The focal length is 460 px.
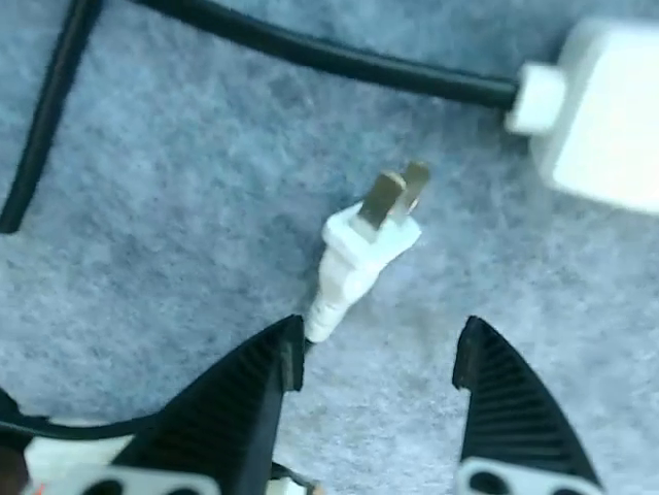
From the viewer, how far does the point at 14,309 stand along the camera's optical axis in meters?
0.139

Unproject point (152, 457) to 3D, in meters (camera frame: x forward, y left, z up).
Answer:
(0.080, 0.033, -0.036)

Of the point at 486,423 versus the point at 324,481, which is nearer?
the point at 486,423

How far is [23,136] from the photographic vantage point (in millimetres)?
109

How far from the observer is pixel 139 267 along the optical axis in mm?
126

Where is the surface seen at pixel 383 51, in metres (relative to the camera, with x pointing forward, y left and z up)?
(0.091, -0.008, 0.039)

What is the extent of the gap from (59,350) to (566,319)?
150mm

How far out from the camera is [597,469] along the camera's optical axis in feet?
0.502

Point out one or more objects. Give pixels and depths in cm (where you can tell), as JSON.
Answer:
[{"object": "white plug", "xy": [366, 249], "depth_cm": 10.0}, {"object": "nearby outlet socket", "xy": [609, 112], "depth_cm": 7.6}, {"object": "bare prongs", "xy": [395, 192]}, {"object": "grey table", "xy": [185, 237], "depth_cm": 11.9}]

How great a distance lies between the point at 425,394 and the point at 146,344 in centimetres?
8.6

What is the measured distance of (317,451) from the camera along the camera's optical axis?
16.2cm

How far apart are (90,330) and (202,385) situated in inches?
2.49

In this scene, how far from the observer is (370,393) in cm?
14.4

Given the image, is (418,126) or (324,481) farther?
(324,481)

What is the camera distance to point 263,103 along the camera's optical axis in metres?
0.099

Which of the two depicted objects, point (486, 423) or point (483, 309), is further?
point (483, 309)

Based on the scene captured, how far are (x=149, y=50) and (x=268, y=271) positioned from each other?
0.058 metres

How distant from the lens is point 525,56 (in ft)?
0.293
